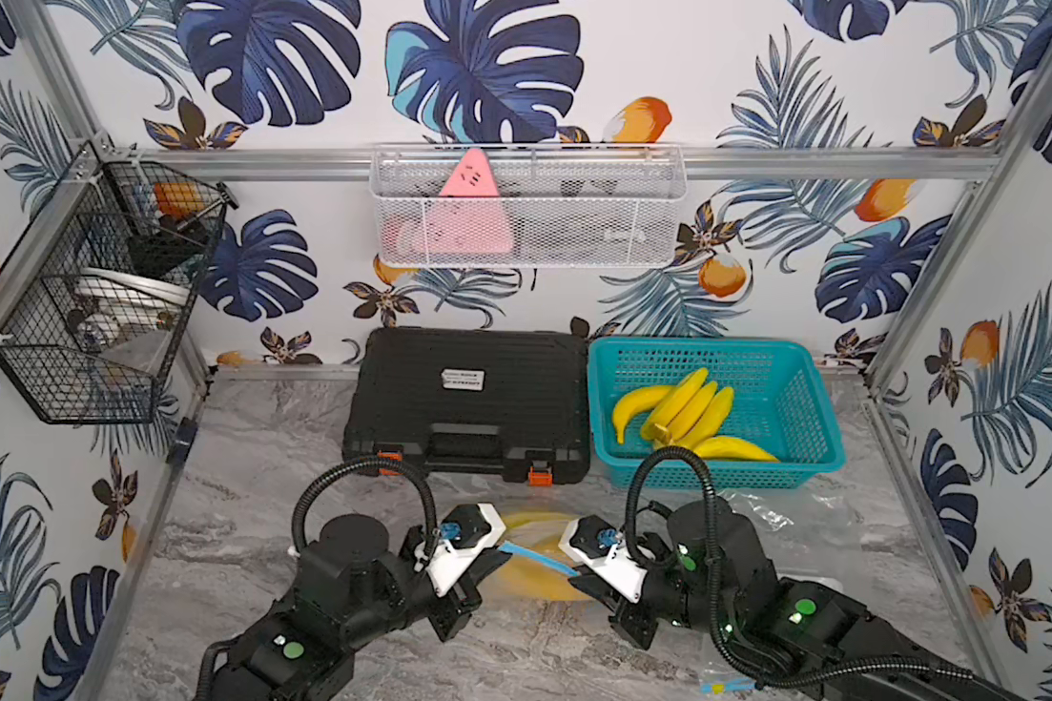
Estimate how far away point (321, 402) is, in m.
1.202
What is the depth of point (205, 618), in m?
0.955
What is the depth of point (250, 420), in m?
1.177
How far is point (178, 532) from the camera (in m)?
1.040
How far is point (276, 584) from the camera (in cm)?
98.7
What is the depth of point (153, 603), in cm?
98.3
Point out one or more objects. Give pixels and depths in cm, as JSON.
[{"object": "black plastic tool case", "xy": [455, 402], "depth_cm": 110.0}]
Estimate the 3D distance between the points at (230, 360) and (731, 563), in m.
1.009
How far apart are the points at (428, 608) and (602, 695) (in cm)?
33.7
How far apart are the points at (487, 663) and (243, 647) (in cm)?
41.2
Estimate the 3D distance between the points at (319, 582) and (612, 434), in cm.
67.2
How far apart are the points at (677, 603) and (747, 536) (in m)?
0.104
